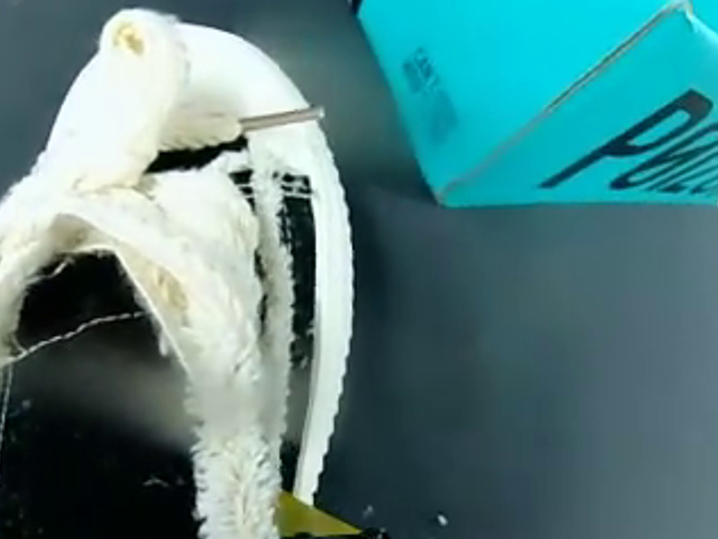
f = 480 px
how far apart the surface at (60, 28) and the surface at (546, 192)
Answer:
About 0.268 metres, straight-line.
Camera-to-surface at (625, 387) range?
Answer:
Around 0.264 metres.
Estimate how far from the lens the surface at (48, 28) is.
Answer:
It's 0.186 metres away.
Where along the depth axis is the surface at (546, 192), counting from the camera?
Answer:
It's 0.247 metres away.
What distance separates the surface at (446, 451) from the camera?
Answer:
The surface at (446, 451) sits about 0.201 metres away.
how far apart the surface at (491, 433) and the surface at (48, 28)
Answer:
The distance is about 0.297 metres.
Need the farther of the surface at (614, 51) and the surface at (60, 28) from the camera.
Answer:
Probably the surface at (60, 28).
